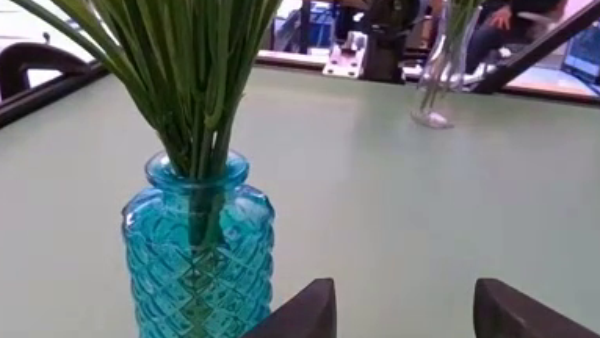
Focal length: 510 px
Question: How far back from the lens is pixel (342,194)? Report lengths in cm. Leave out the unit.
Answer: 44.4

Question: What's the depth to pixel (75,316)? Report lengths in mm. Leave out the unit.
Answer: 292

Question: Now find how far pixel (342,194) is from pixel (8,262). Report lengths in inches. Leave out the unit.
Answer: 9.7

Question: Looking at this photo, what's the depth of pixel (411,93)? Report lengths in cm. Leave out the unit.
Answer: 70.0

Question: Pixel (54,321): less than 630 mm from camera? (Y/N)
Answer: Y.

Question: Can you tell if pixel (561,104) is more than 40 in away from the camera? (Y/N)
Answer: N.

